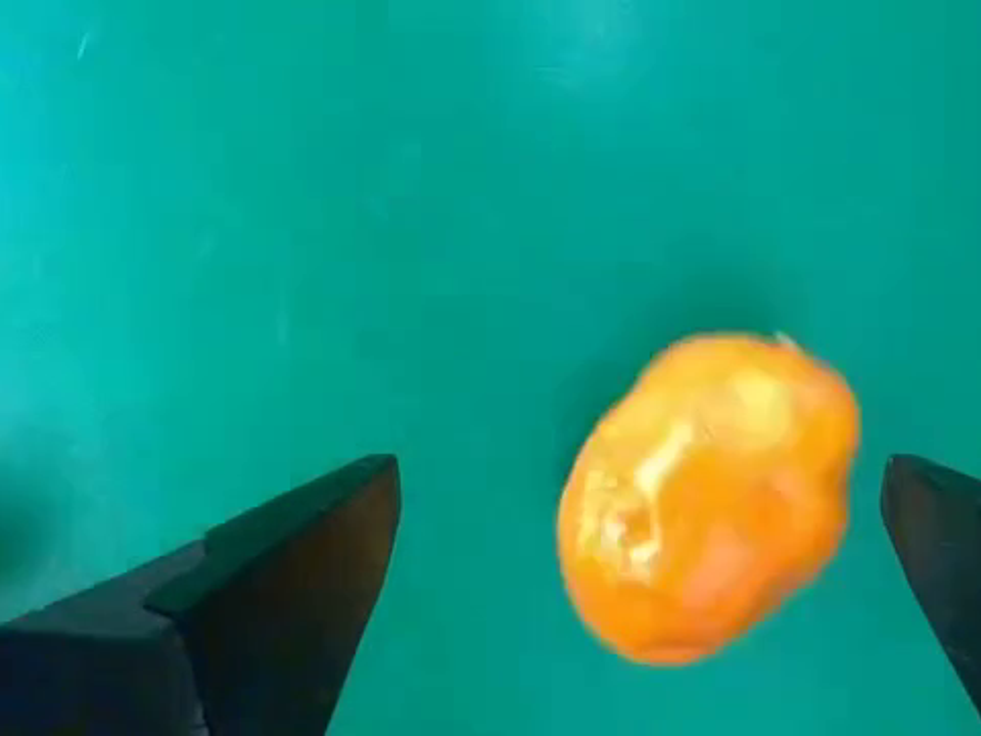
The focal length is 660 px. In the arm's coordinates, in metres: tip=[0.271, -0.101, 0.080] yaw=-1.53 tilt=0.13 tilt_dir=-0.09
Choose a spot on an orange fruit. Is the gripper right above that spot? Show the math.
Orange fruit: at (708, 497)
Spot straight below the gripper: (617, 366)
Offset right in the picture ≈ 0.019 m
Offset up in the picture ≈ -0.022 m
Picture right, in the arm's axes = (cos(yaw), sin(yaw)) = (cos(-1.53), sin(-1.53)) = (0.041, -0.999)
Picture up, in the arm's axes = (-sin(yaw), cos(yaw)) = (0.999, 0.041)
Move = offset right · picture right + offset up · picture up = 0.019 · (0.041, -0.999) + (-0.022) · (0.999, 0.041) = (-0.021, -0.020) m
New position = tip + move = (0.271, -0.101) + (-0.021, -0.020) = (0.250, -0.121) m
Distance to move = √((-0.021)² + (-0.020)²) = 0.029 m
Lined up (within 0.02 m)? 0.029 ≥ 0.02, so no
